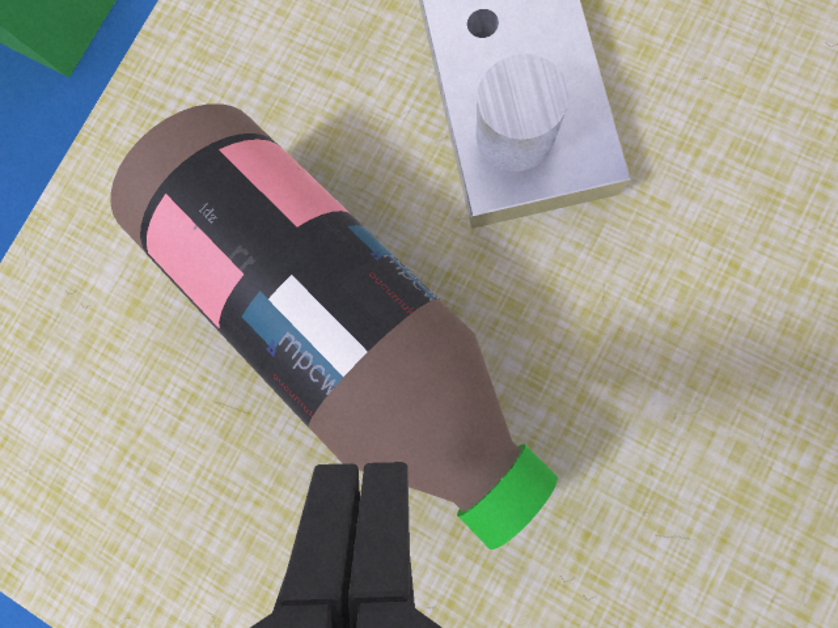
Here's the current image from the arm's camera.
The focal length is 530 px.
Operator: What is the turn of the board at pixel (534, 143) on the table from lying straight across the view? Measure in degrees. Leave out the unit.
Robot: 78
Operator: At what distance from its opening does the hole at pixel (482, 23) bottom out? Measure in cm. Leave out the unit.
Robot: 1.3
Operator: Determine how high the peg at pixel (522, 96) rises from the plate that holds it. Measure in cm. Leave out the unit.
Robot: 2.5
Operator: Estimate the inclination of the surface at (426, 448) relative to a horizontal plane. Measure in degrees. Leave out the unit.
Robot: 29
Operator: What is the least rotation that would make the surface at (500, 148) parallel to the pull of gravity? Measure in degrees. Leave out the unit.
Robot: 0
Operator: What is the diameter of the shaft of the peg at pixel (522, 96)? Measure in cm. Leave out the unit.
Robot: 2.8
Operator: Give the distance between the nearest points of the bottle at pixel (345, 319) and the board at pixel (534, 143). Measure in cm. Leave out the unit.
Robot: 3.2
